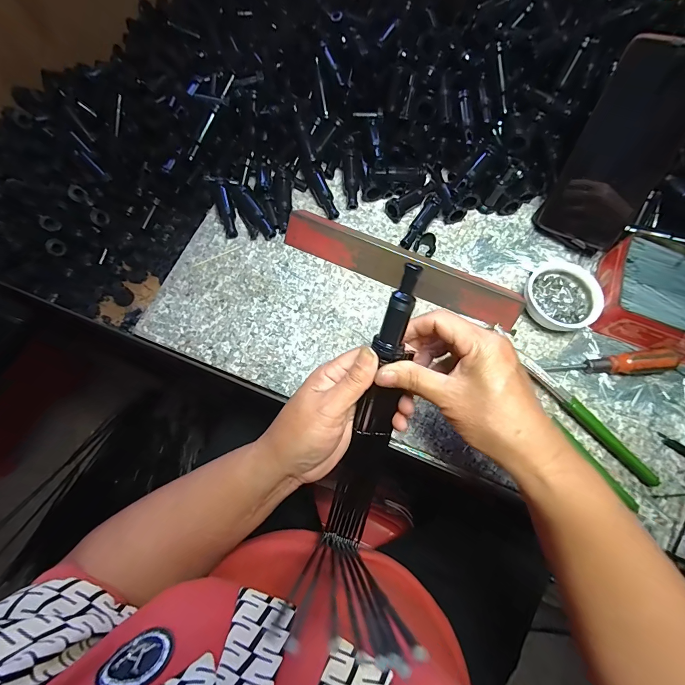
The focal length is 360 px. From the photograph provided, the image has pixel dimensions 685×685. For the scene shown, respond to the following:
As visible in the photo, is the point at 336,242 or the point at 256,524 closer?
the point at 256,524

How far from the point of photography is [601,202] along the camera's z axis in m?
0.56

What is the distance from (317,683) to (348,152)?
0.48 meters

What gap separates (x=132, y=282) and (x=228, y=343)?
154 mm

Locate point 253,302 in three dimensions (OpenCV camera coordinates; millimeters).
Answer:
(-94, -42, 378)

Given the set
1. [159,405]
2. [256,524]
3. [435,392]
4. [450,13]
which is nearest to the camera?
[435,392]

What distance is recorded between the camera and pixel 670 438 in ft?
1.12

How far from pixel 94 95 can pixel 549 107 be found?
0.53m

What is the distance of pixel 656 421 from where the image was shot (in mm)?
347

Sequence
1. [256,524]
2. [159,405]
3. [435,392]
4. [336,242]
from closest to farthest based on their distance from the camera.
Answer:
[435,392]
[256,524]
[336,242]
[159,405]

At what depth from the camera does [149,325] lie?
1.209ft

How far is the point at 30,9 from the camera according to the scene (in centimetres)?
41.5

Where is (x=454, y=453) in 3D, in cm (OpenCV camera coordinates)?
(10.4, 10.3, 33.1)

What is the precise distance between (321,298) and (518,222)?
0.830ft

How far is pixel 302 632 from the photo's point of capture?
236 millimetres

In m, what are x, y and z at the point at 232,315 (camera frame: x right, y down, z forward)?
(-0.115, -0.028, 0.373)

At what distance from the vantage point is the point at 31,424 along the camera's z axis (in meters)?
1.03

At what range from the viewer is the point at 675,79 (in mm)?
466

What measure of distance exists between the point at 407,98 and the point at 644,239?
0.30m

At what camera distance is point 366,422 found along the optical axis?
29.1 cm

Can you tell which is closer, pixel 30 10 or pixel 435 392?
pixel 435 392

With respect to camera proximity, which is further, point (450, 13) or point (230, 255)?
point (450, 13)

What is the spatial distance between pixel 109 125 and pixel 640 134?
711 millimetres
